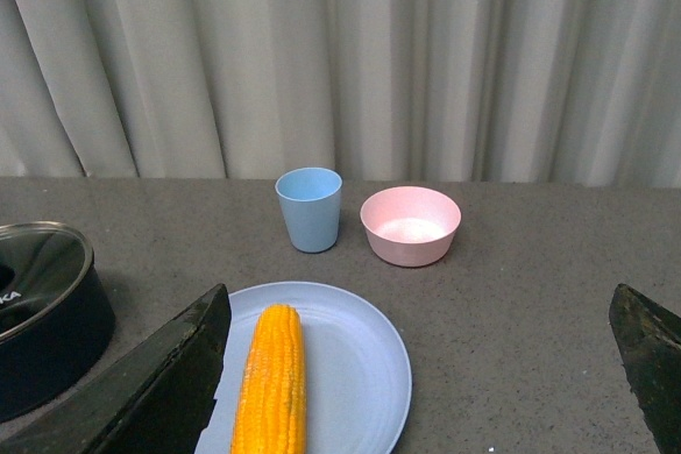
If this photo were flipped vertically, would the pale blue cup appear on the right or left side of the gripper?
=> left
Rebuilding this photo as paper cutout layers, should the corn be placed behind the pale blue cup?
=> no
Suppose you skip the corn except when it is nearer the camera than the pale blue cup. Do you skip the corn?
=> no
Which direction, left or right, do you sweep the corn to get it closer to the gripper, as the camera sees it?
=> right
